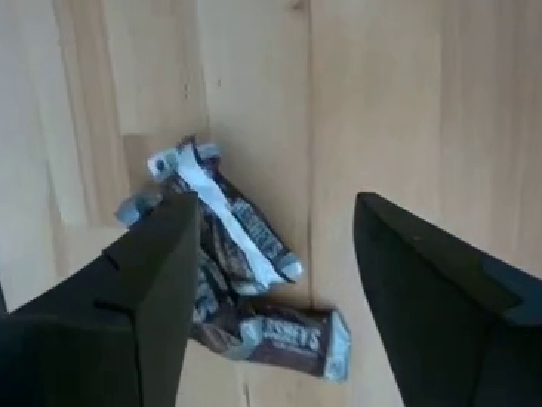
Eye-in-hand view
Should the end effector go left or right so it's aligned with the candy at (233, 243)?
Left

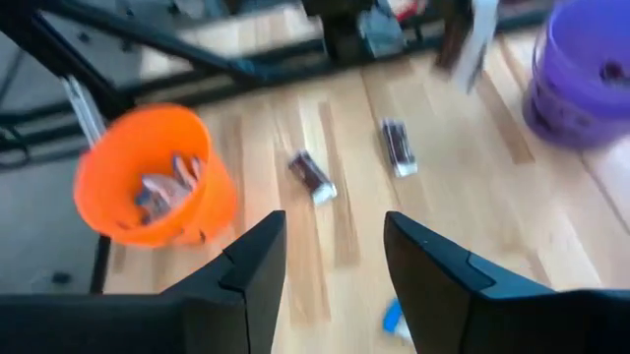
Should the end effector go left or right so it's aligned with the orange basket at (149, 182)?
Left

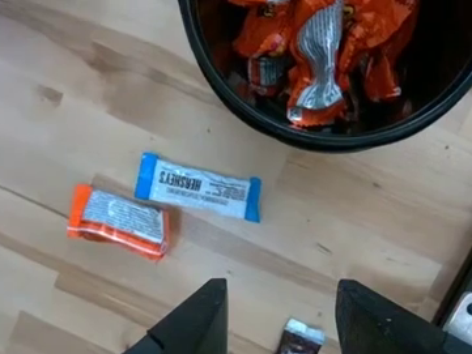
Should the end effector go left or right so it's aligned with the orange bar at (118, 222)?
Left

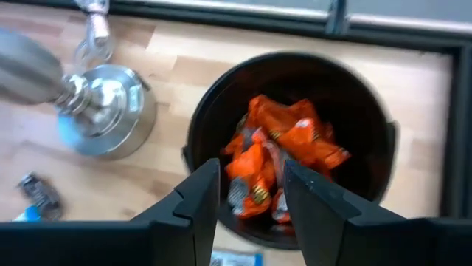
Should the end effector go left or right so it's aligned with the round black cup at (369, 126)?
Right

